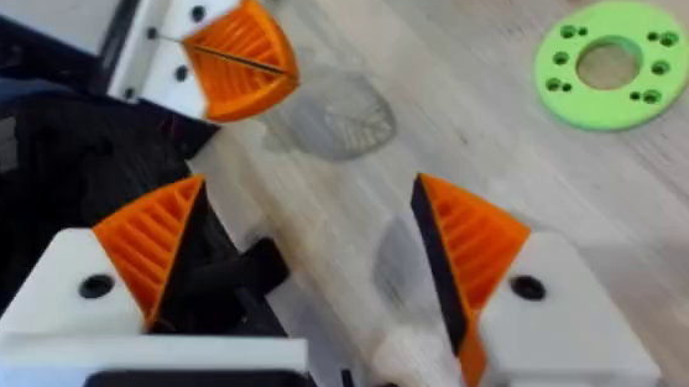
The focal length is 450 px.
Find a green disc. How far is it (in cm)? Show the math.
Position in the image: (630, 24)
Edges: (611, 1), (611, 130)
Span in the image = 130 - 1 = 129 px
Actual span ~ 9.0 cm
Distance from the camera = focal length * actual span / span in the image = 450 * 9.0 / 129 = 31.4 cm
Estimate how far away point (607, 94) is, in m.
0.307
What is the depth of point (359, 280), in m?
0.403
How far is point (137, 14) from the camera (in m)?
0.278
